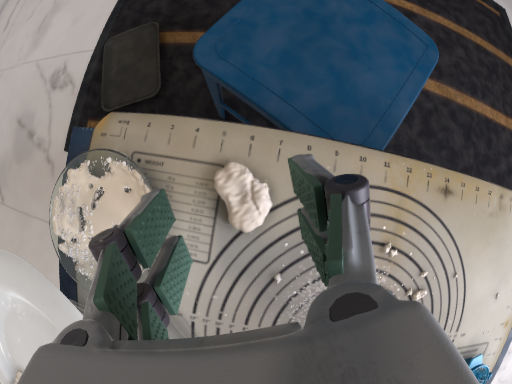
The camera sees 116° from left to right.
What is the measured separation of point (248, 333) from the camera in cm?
4.1

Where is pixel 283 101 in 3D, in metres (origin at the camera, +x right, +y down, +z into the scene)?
(0.038, -0.125, 0.335)

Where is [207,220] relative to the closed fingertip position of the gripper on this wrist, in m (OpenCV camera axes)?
(-0.032, 0.007, 0.092)

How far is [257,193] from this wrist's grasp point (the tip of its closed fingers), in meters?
0.08

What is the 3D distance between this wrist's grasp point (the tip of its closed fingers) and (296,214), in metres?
0.10

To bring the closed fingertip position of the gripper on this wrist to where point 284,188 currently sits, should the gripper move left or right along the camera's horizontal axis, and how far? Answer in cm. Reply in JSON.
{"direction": "right", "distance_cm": 3.5}

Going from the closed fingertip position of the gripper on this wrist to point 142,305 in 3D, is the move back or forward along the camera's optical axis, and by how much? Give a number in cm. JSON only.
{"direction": "back", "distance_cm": 3.7}

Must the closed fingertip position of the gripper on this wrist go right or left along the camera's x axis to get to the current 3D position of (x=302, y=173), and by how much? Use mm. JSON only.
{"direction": "right", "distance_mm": 30}

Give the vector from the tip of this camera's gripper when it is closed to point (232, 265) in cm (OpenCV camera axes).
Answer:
(-1.0, 4.7, 9.1)

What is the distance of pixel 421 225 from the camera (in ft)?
0.69

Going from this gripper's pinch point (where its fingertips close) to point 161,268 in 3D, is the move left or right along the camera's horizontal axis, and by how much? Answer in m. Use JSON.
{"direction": "left", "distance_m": 0.035}

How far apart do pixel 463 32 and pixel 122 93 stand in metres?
1.25

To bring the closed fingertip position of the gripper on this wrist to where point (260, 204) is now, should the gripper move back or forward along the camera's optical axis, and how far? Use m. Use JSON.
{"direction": "forward", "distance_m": 0.076}

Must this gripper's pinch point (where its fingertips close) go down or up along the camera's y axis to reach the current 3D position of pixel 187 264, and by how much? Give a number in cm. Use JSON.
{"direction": "down", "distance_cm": 2.4}

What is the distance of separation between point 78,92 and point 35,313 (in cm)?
78.9

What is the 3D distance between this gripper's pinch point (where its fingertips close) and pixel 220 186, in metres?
0.09

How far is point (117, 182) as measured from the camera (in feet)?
0.71

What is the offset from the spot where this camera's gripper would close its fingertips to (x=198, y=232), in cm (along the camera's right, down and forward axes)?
(-4.1, 1.8, 9.2)

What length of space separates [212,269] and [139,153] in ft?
0.42

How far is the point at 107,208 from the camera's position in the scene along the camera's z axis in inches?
8.55
